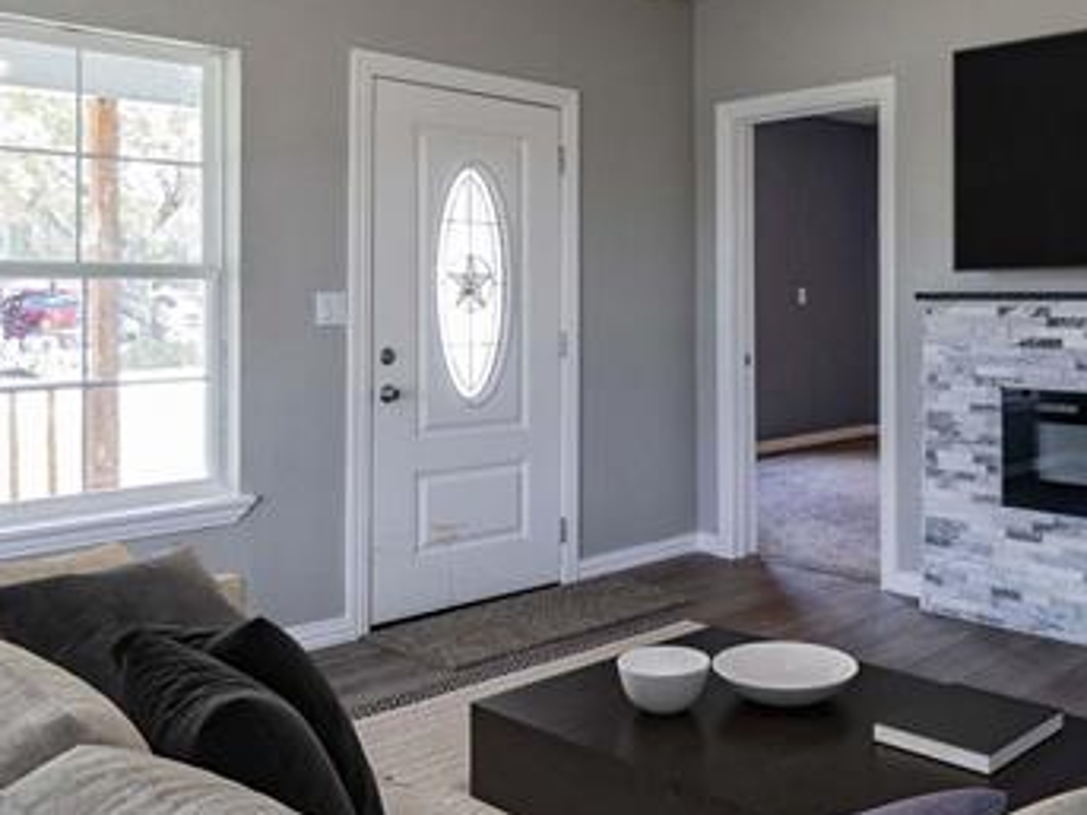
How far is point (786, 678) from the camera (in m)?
2.68
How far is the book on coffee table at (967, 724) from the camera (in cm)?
252.5
